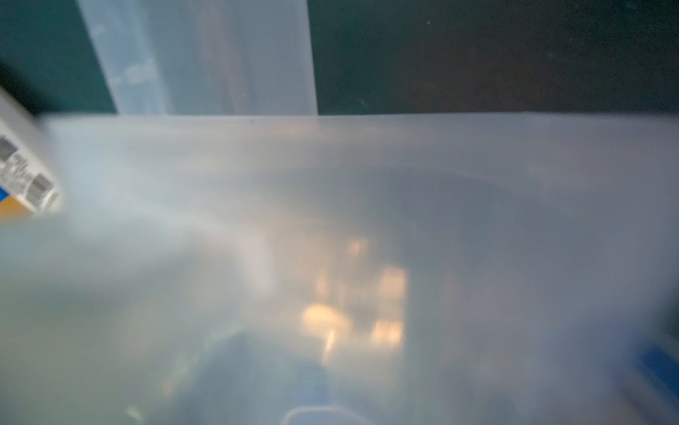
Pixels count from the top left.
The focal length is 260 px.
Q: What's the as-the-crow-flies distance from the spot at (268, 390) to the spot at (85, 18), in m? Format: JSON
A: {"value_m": 0.202}
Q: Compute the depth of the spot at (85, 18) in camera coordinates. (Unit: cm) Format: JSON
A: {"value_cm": 14.0}
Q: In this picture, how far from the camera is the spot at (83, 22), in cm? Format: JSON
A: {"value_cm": 14.1}
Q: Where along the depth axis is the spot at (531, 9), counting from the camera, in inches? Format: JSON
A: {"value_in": 4.5}
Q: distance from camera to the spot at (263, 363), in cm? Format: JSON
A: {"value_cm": 19.6}
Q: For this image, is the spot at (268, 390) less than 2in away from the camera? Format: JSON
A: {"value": false}
